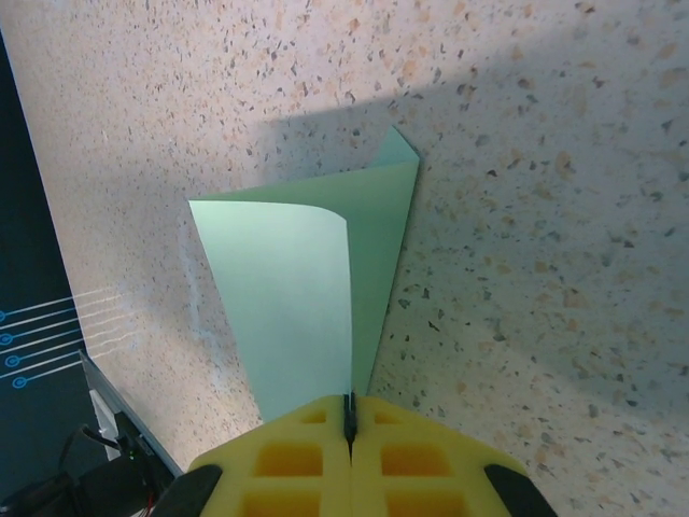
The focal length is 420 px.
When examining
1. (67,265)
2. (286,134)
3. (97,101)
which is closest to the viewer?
(286,134)

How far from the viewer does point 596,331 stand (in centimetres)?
9.2

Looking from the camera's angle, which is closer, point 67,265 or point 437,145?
point 437,145

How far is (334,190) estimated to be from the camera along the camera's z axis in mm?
114

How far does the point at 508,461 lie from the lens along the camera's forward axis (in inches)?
2.52

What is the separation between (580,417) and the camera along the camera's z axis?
0.099 metres

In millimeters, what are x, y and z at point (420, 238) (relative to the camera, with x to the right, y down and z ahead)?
(21, -7, 122)

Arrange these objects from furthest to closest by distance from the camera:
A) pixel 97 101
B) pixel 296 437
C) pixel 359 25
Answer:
pixel 97 101 > pixel 359 25 > pixel 296 437

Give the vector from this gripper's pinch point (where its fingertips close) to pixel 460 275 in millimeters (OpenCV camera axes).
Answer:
(30, -31, 22)

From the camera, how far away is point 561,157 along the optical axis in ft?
0.292

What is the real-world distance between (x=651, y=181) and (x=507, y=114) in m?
0.032

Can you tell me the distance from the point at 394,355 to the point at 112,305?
1.283 feet

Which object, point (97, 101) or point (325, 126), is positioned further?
point (97, 101)

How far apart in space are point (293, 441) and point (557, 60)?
8.9 centimetres

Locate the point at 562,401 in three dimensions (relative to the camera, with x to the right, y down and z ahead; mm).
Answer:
(53, 34, 102)

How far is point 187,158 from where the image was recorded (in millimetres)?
220

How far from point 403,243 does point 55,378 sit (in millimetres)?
760

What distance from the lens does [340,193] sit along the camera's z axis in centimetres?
11.3

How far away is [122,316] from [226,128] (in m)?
0.305

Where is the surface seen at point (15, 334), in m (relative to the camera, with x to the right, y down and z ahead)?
(-0.502, 0.109, 0.633)

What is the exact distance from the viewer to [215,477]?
60 mm

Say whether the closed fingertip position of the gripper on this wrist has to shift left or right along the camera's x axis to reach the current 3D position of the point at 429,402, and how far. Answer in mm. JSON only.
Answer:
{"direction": "right", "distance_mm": 25}

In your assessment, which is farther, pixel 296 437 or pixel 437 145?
pixel 437 145

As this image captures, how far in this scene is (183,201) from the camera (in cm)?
23.7

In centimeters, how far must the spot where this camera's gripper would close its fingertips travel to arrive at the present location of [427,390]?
4.8

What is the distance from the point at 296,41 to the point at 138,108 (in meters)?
0.160

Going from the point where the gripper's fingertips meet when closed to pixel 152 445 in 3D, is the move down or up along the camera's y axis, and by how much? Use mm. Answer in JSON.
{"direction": "down", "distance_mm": 165}
